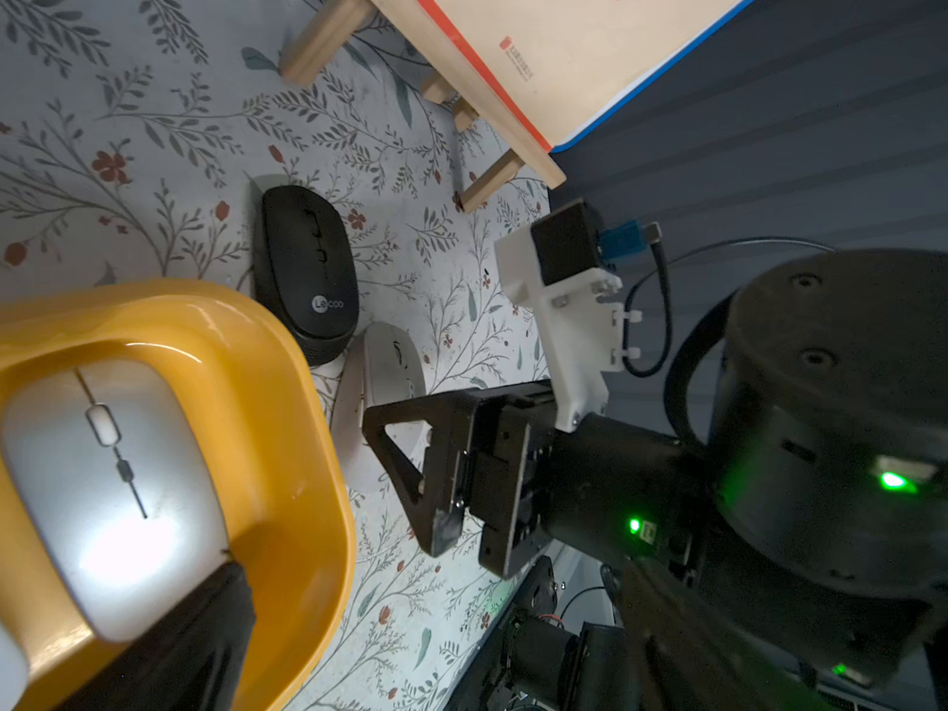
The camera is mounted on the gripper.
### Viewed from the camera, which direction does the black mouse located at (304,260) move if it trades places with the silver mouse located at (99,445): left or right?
left

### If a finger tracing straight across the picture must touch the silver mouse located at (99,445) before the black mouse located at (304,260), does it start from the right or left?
left

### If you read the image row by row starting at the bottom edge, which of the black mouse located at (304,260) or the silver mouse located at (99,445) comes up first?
the silver mouse

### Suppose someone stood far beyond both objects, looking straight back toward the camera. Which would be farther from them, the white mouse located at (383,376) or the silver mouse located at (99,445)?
the silver mouse

